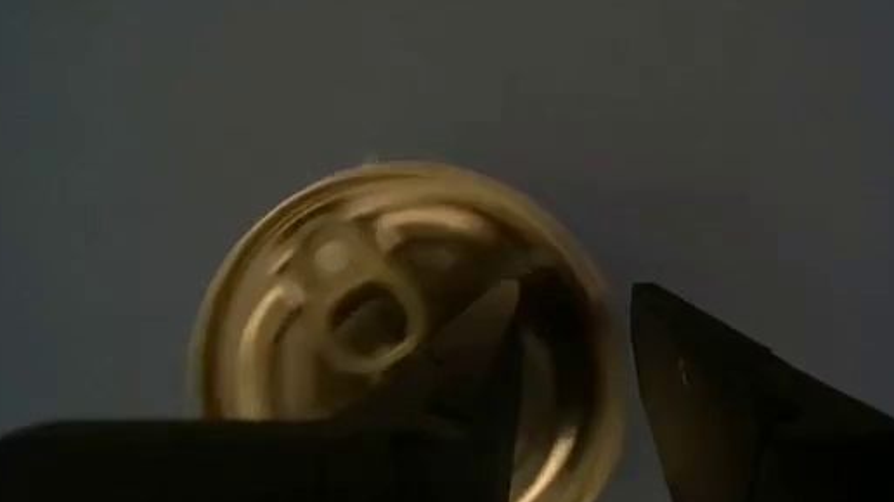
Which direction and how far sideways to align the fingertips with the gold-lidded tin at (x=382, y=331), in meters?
0.041 m to the left.

